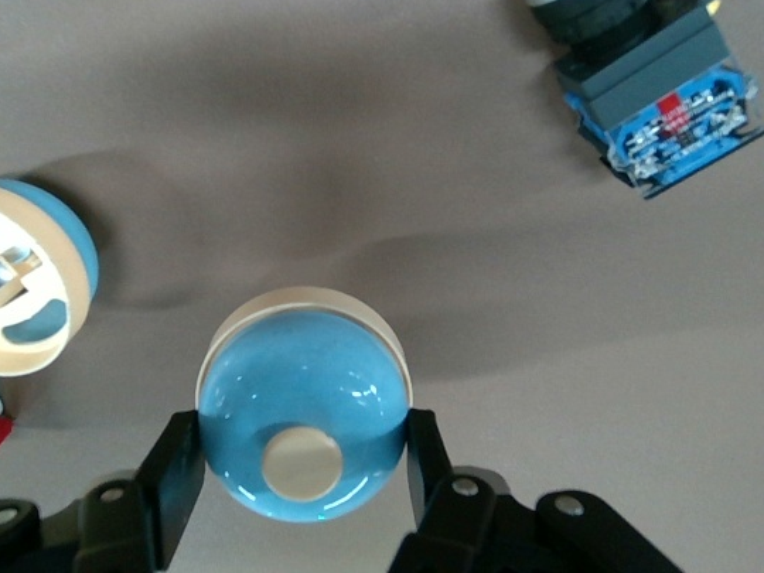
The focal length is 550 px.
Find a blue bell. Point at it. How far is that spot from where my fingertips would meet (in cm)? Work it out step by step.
Where the fingertips would meet: pixel (302, 435), depth ≈ 16.4 cm
Blue bell: pixel (306, 416), depth ≈ 13.4 cm
Forward = object depth − fingertip depth = 13.4 − 16.4 = -3.0 cm
Right of the fingertips ≈ 0.3 cm
Down from the fingertips ≈ -1.5 cm
Total distance = √(forward² + right² + down²) = √((-3.0)² + 0.3² + (-1.5)²) = 3.4 cm
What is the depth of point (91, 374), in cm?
23.0
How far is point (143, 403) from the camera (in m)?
0.234
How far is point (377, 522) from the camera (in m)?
0.253
